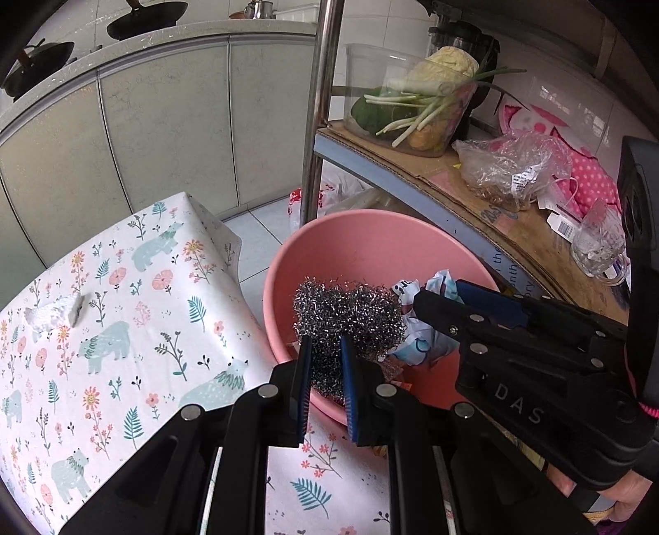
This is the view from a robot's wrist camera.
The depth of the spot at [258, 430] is 0.059 m.
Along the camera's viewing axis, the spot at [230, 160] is 0.778 m out.
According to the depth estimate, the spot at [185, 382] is 0.145 m from the camera.
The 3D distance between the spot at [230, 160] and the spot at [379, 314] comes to 0.860 m.
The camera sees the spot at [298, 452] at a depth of 0.123 m.
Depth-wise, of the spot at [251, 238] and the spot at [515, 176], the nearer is the spot at [515, 176].
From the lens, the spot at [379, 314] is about 0.136 m away.
